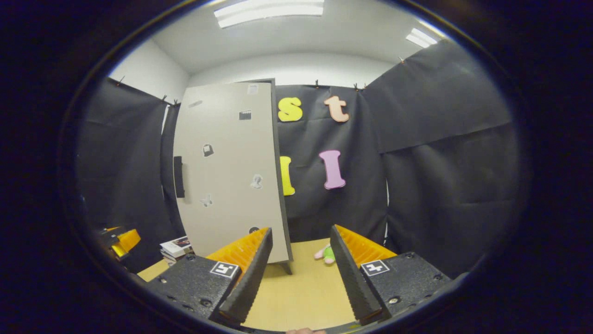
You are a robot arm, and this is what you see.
sensor-to-point 198,93 distance (cm): 44.3
camera-nearest of point 336,213 and point 237,191: point 237,191
point 179,150 depth (from camera) (cm): 41.9
point 331,178 depth (from camera) (cm): 122.5
point 333,190 z distance from camera (cm): 122.9
point 405,213 depth (cm): 100.1
